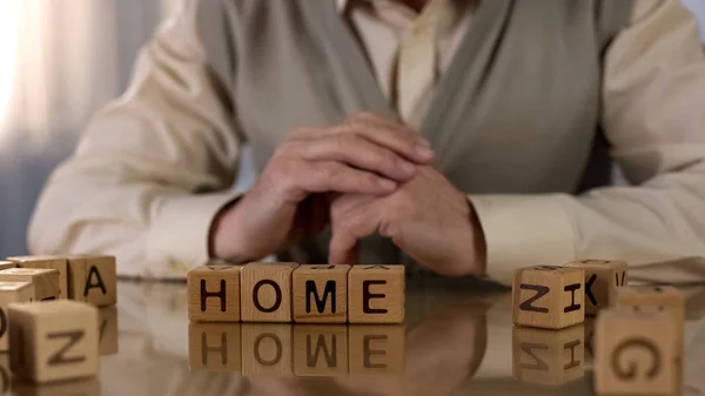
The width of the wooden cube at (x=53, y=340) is 3.3 centimeters.
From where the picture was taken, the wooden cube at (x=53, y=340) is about 47.6 centimeters away.
